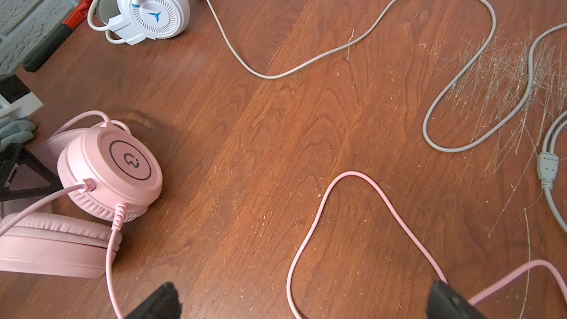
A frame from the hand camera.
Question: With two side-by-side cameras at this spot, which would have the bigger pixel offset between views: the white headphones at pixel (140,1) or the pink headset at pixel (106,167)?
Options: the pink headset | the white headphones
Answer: the pink headset

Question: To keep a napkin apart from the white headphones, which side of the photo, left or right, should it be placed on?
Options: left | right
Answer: right

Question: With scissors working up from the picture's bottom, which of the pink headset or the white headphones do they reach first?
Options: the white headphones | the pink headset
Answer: the pink headset

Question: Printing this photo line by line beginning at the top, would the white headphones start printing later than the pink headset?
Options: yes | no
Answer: no

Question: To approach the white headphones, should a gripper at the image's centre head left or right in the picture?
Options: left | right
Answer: left

